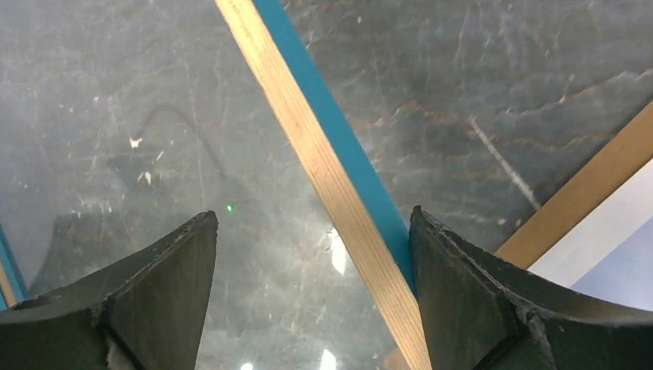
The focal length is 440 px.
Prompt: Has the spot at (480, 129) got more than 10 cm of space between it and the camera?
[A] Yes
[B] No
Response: [A] Yes

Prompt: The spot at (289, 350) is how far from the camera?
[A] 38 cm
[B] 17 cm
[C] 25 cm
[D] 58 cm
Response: [C] 25 cm

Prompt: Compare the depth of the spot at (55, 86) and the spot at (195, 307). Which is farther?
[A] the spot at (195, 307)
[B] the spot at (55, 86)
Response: [B] the spot at (55, 86)

